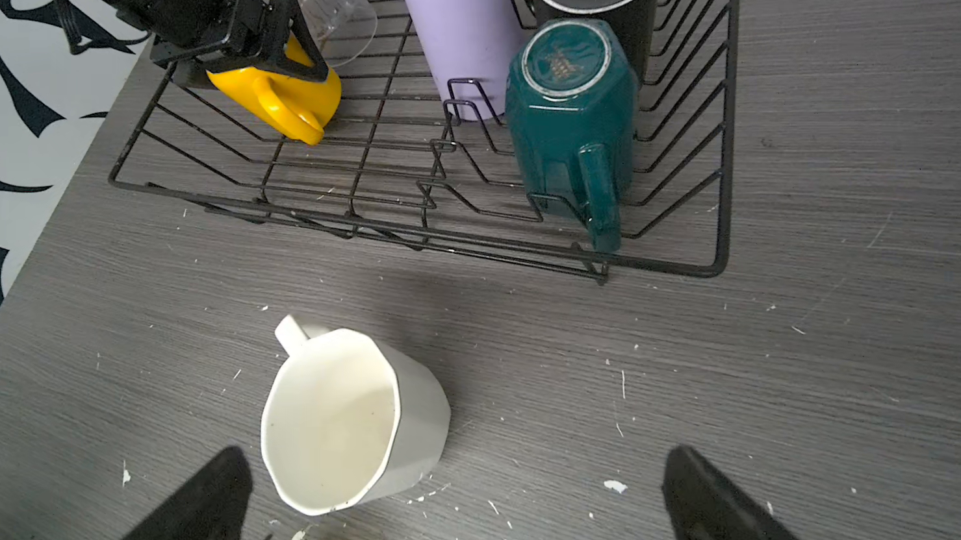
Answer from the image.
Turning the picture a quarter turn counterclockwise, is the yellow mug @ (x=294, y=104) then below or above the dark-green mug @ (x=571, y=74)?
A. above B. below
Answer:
B
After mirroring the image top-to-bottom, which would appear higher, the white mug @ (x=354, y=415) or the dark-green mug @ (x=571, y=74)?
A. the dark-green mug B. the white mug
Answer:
B
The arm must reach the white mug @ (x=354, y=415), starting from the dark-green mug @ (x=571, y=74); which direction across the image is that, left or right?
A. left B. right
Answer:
A
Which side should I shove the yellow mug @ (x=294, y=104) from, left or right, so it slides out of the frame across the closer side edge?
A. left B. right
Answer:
B
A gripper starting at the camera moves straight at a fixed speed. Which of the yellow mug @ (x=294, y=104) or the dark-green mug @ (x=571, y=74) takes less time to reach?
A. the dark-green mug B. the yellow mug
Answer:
A
